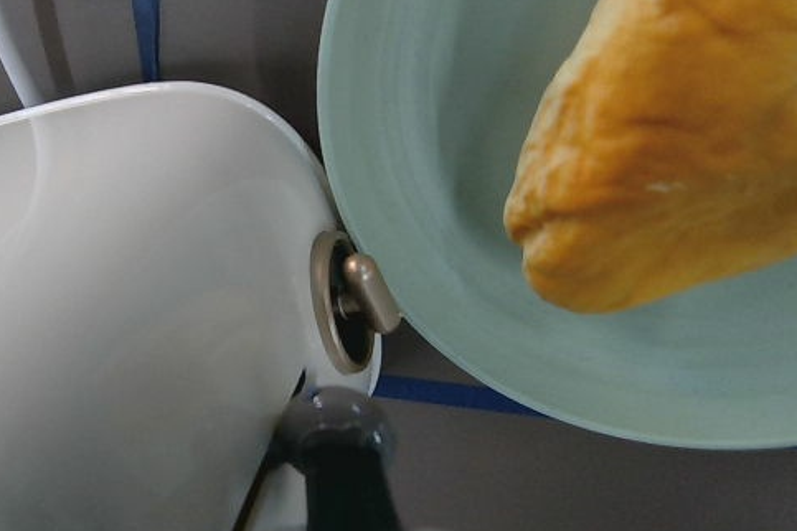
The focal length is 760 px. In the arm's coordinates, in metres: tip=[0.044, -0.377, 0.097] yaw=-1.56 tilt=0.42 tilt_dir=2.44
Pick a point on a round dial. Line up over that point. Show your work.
Round dial: at (350, 304)
Spot straight below the gripper: (398, 316)
Error right in the picture ≈ -0.010 m
Error up in the picture ≈ 0.015 m
Picture right, in the arm's axes = (cos(yaw), sin(yaw)) = (cos(-1.56), sin(-1.56)) = (0.011, -1.000)
Picture up, in the arm's axes = (-sin(yaw), cos(yaw)) = (1.000, 0.011)
Move = error right × picture right + error up × picture up = -0.010 × (0.011, -1.000) + 0.015 × (1.000, 0.011) = (0.015, 0.010) m
New position = tip + move = (0.044, -0.377) + (0.015, 0.010) = (0.059, -0.367) m
Length of the move = √(0.015² + 0.010²) = 0.018 m
Lined up to begin with (within 0.02 m)? 0.018 < 0.02, so yes
